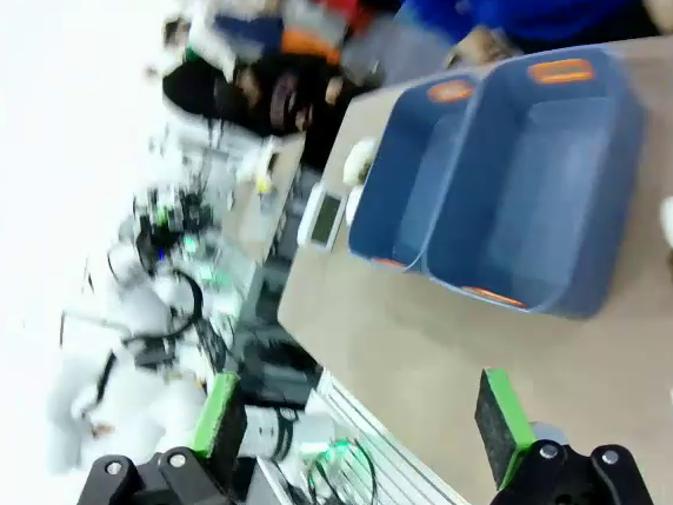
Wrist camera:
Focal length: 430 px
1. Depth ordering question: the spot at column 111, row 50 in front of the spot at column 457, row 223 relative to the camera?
no
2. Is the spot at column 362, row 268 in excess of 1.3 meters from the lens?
no
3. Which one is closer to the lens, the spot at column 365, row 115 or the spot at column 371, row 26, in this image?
the spot at column 365, row 115
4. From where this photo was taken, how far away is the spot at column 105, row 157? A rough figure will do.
roughly 3.1 meters
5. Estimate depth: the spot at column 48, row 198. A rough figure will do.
roughly 2.9 meters
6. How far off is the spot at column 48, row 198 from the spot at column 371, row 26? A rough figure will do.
roughly 3.1 meters
